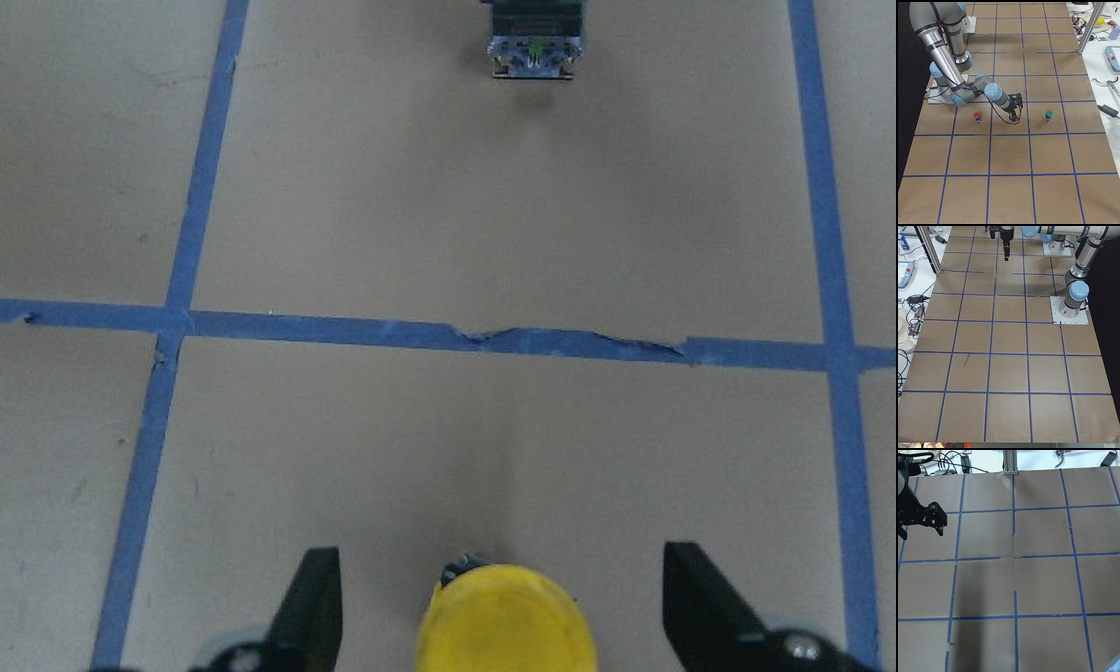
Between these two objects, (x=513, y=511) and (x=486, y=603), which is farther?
(x=513, y=511)

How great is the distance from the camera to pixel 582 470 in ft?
0.729

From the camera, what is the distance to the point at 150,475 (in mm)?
232

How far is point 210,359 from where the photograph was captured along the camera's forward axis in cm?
24.1

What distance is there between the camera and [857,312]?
228mm

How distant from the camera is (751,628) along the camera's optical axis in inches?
4.44

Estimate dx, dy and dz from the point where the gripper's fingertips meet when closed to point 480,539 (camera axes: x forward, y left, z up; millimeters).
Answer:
(59, 2, -10)

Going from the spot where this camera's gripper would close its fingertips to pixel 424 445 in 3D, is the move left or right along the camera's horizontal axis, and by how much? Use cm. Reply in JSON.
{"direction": "left", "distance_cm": 2.1}

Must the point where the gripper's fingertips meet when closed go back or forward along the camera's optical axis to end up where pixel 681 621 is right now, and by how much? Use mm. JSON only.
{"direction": "back", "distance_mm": 22}

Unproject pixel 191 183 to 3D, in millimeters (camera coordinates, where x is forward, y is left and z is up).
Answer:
(259, 103, 62)

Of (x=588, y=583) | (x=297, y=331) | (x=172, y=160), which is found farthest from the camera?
(x=172, y=160)

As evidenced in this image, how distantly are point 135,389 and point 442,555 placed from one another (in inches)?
5.01

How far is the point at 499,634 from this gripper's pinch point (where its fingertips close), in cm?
2.5

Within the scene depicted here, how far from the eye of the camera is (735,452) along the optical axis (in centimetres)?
22.0

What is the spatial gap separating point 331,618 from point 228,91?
21.7 centimetres

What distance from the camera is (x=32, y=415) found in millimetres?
240

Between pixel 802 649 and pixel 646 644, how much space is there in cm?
11.6

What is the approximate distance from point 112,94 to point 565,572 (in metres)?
0.261

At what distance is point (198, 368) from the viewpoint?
9.46 inches

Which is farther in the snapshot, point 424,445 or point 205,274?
point 205,274

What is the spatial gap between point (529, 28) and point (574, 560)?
18.7 centimetres

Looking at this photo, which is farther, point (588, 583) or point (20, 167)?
point (20, 167)

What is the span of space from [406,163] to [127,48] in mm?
135

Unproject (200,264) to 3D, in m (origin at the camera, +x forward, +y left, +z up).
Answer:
(0.251, 0.097, 0.029)

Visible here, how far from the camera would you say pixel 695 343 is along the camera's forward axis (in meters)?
0.230

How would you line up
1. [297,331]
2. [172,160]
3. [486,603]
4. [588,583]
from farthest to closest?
[172,160], [297,331], [588,583], [486,603]

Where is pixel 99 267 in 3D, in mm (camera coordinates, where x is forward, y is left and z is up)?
(253, 136, 27)
